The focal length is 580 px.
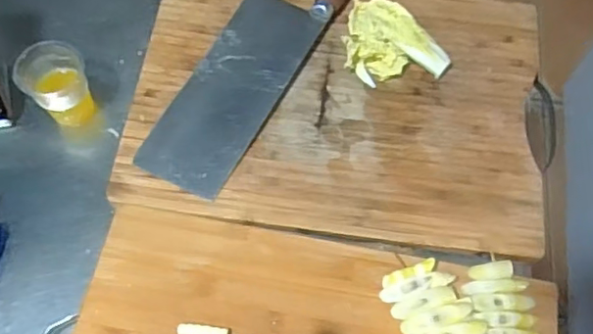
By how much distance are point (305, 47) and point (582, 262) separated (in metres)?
0.957

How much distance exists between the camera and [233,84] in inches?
22.75

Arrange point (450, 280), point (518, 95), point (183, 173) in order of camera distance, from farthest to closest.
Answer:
point (518, 95), point (183, 173), point (450, 280)

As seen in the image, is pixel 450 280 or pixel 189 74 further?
pixel 189 74

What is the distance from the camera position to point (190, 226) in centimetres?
51.3

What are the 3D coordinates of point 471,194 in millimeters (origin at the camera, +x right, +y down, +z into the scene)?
(164, 26, 538)

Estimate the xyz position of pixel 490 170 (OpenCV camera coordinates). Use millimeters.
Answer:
(184, 4, 547)

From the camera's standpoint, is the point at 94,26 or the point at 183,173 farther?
the point at 94,26

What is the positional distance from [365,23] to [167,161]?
255 mm

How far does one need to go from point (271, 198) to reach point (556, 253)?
1.082m

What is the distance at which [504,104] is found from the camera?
1.919ft

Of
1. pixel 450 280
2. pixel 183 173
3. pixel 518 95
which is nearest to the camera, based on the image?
pixel 450 280

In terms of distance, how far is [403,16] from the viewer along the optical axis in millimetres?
606

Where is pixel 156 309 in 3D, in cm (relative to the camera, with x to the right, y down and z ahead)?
(-11.6, 11.8, 47.3)

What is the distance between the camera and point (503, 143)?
561 millimetres

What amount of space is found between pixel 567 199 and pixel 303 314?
1100mm

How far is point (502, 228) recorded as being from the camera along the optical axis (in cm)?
51.9

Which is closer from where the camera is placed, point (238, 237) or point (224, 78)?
point (238, 237)

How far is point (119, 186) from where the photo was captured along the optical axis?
534 millimetres

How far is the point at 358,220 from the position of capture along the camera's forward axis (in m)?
0.514

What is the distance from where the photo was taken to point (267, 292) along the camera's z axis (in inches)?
19.00

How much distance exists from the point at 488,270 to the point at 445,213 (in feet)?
0.221

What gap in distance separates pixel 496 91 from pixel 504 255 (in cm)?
17.7
